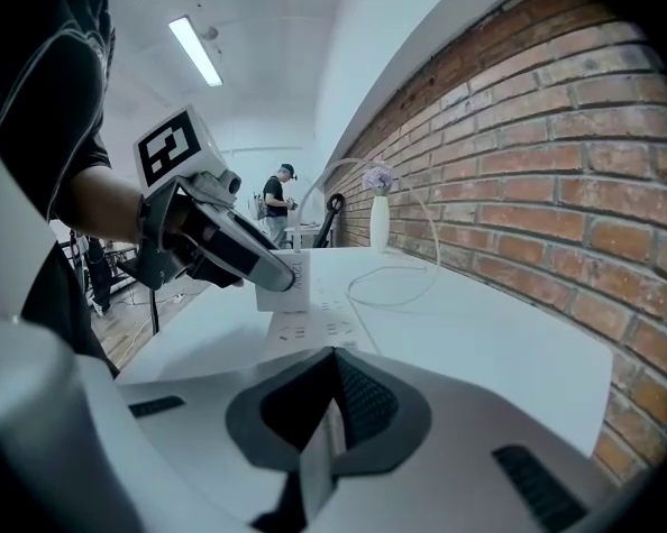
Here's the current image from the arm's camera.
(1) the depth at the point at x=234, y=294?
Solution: ~291 mm
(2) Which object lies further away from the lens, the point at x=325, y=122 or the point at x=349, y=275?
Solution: the point at x=325, y=122
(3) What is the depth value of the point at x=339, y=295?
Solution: ~289 mm
